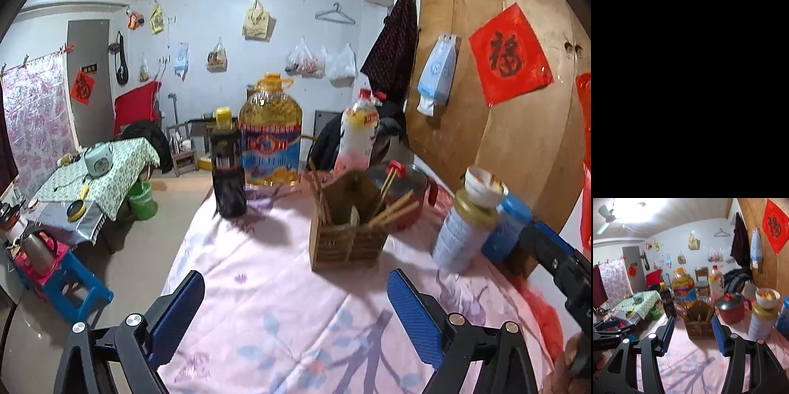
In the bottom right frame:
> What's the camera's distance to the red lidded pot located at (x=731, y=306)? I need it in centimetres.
44.2 cm
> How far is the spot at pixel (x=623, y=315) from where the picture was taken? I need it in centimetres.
140.4 cm
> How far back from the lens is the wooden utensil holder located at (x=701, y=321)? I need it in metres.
0.407 m
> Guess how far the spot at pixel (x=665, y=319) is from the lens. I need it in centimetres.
66.2 cm
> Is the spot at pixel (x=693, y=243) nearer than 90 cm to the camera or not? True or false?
False
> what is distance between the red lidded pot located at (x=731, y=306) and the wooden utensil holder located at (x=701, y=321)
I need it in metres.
0.175 m
